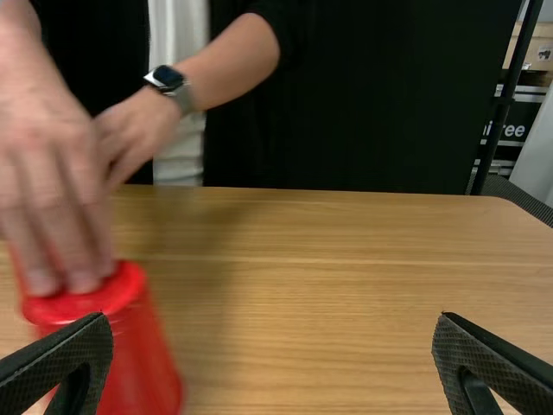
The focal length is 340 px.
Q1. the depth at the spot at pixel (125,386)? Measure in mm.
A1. 204 mm

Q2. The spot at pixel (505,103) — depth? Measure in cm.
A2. 101.7 cm

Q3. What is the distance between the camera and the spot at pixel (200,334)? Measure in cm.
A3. 32.0 cm

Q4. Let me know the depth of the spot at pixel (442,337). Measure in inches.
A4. 3.5 in

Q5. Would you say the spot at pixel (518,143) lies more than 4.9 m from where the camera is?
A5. no

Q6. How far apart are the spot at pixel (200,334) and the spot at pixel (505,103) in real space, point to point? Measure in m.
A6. 1.141 m

